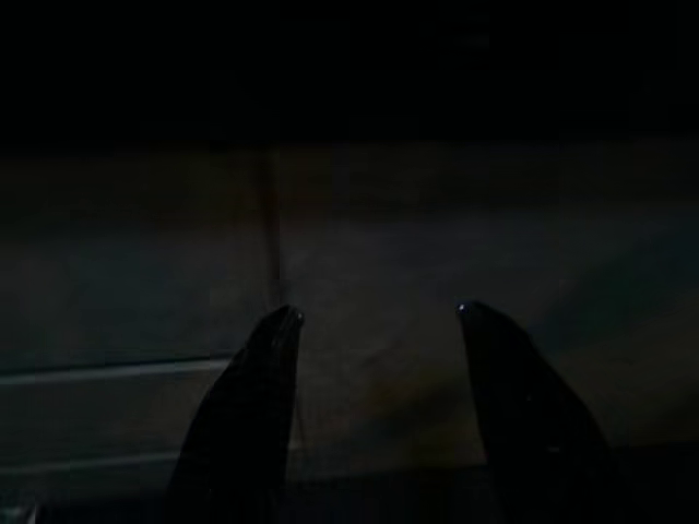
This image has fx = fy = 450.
> Estimate depth: the surface at <292, 338>. A rough figure will do. Use a full sentence.
The surface at <292, 338> lies at roughly 4 inches from the camera.
